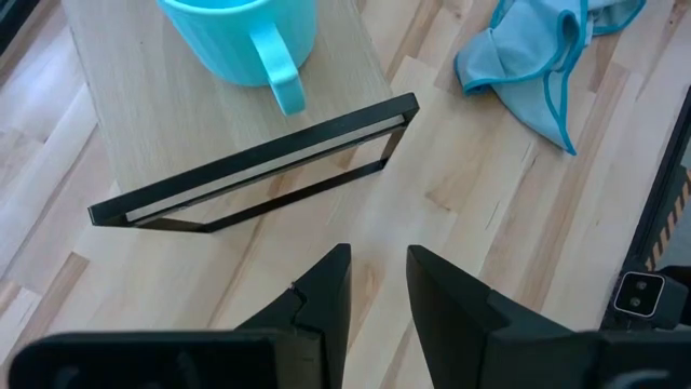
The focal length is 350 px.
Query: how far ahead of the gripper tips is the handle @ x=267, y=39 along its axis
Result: Ignoring sideways offset, the handle @ x=267, y=39 is ahead of the fingertips along the gripper's pointing direction by 8.3 cm.
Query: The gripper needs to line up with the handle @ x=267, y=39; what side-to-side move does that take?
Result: Relative to the jaws, the side-to-side position of the handle @ x=267, y=39 is 4.9 cm to the left.
